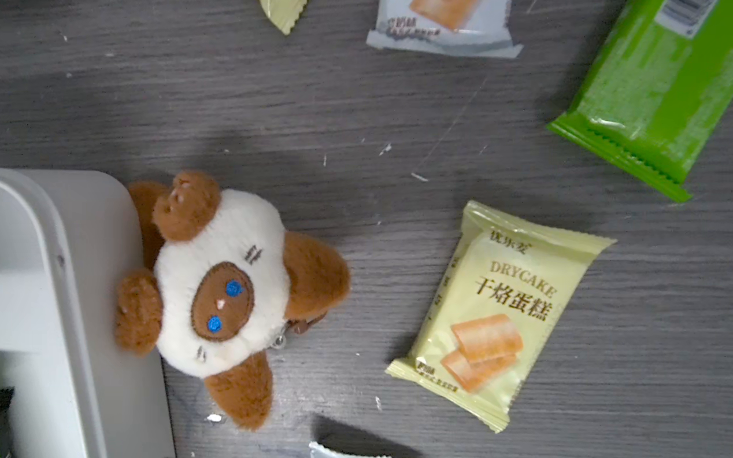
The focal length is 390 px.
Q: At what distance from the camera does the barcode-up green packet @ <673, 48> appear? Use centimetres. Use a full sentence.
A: The barcode-up green packet @ <673, 48> is at a depth of 16.1 centimetres.
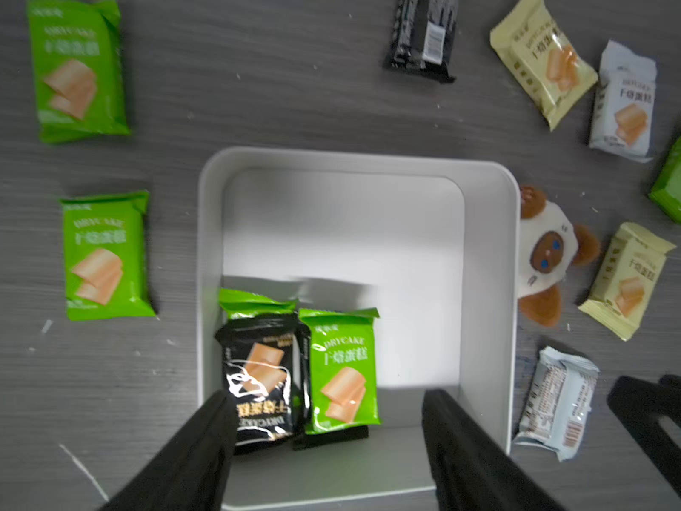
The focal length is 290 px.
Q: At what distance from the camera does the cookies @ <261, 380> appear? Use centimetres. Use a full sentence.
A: The cookies @ <261, 380> is at a depth of 17.2 centimetres.
